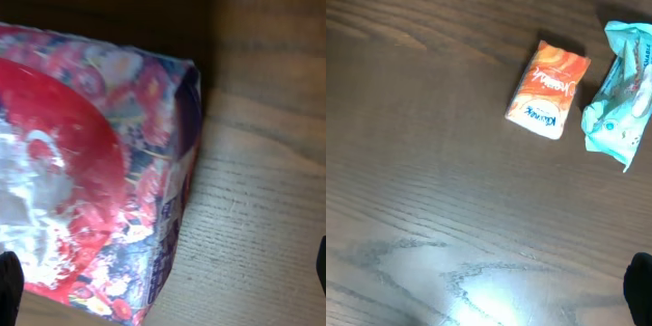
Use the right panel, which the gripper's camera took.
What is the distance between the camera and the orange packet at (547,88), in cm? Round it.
approx. 28 centimetres
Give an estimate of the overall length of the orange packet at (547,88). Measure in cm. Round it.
approx. 7 centimetres
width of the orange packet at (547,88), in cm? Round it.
approx. 5 centimetres
